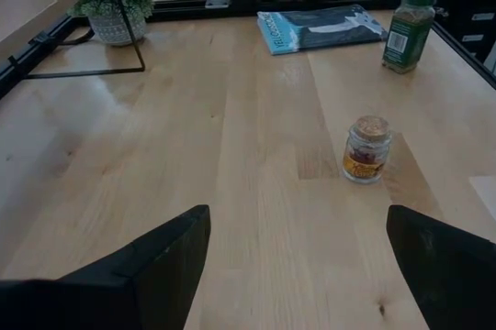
closer one? the small cork-topped jar near (x=366, y=149) / the green-lidded jar near (x=407, y=37)
Use a full sentence. The small cork-topped jar near (x=366, y=149) and the green-lidded jar near (x=407, y=37) differ in depth, and the closer of them is the small cork-topped jar.
How long is the small cork-topped jar near (x=366, y=149) please, in centimetres? Use a full sentence. The object referred to as the small cork-topped jar near (x=366, y=149) is roughly 6.5 cm long.
In the real world, how wide is the small cork-topped jar near (x=366, y=149), in centimetres? Use a full sentence. The small cork-topped jar near (x=366, y=149) measures 3.9 cm across.
How far apart, point to point, are the small cork-topped jar near (x=366, y=149) and the green-lidded jar near (x=407, y=37), in centimetres? Use a full sentence. The green-lidded jar near (x=407, y=37) lies at a distance from the small cork-topped jar near (x=366, y=149) of about 24.2 cm.
